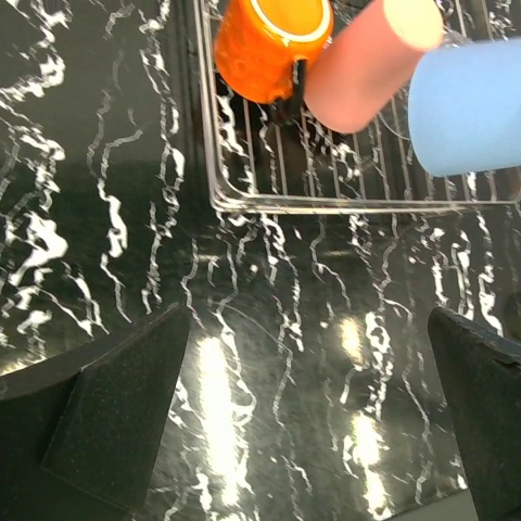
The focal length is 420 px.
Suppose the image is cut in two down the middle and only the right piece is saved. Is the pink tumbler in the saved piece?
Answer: yes
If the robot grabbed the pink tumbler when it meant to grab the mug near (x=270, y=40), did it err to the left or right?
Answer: right
